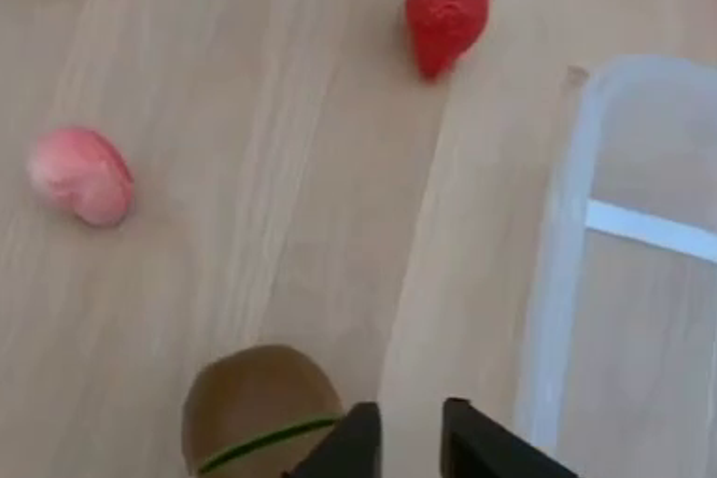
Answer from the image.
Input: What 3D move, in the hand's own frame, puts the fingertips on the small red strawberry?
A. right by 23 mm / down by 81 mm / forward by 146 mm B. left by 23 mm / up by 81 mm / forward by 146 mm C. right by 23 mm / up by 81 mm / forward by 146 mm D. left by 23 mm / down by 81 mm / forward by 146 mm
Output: C
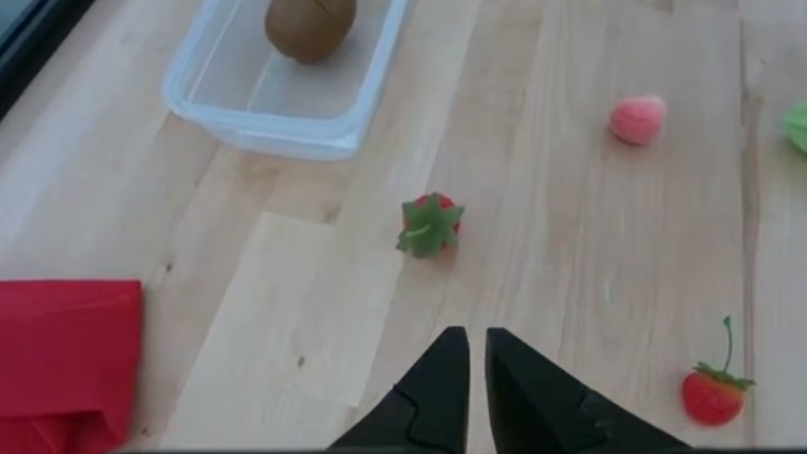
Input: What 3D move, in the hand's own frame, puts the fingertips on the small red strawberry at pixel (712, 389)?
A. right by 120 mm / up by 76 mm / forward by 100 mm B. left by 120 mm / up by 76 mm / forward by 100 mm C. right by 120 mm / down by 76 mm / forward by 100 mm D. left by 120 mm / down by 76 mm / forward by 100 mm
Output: C
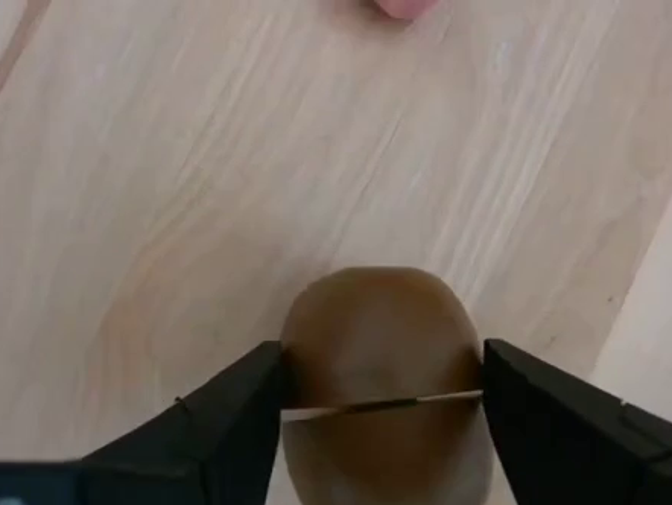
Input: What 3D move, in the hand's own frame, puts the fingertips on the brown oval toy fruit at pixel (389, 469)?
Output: Right by 0 mm / down by 10 mm / back by 23 mm.
